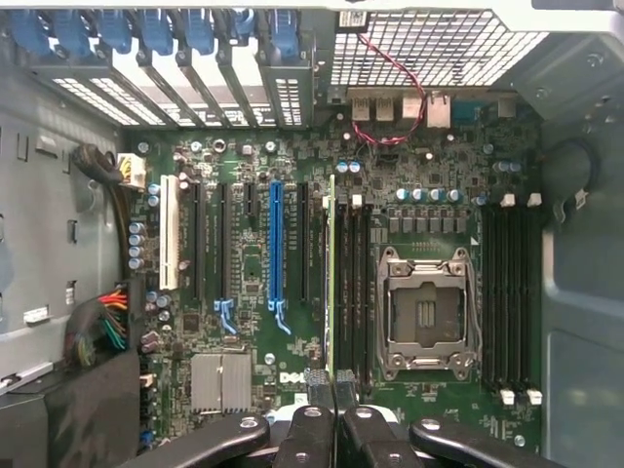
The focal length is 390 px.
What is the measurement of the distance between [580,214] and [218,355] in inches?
11.02

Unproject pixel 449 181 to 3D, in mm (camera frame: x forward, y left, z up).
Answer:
(302, -109, 45)

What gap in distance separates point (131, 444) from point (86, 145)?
8.00 inches

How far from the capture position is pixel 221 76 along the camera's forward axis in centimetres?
20.9

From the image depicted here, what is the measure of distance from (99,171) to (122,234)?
0.223ft

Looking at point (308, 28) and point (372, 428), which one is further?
point (308, 28)

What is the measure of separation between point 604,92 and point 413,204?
0.439 ft

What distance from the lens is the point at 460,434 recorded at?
0.09 m

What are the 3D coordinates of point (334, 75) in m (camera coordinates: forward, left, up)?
(0.252, -0.016, 0.107)

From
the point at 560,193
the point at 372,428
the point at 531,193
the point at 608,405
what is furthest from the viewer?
the point at 531,193

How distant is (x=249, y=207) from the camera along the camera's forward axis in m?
0.29

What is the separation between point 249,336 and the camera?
0.30 m

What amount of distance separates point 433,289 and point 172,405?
22.3 cm

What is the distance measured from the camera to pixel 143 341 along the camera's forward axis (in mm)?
288

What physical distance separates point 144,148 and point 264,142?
0.10 m

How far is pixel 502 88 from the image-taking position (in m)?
0.27

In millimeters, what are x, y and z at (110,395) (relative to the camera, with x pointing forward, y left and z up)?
(237, 125, -98)

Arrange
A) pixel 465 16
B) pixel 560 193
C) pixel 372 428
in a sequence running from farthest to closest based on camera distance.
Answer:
pixel 560 193 > pixel 465 16 > pixel 372 428

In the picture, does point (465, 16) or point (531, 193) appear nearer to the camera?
point (465, 16)

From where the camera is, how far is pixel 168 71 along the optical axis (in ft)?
0.67

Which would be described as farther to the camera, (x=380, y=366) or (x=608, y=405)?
(x=380, y=366)

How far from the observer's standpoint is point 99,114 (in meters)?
0.26

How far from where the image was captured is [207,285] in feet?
0.99
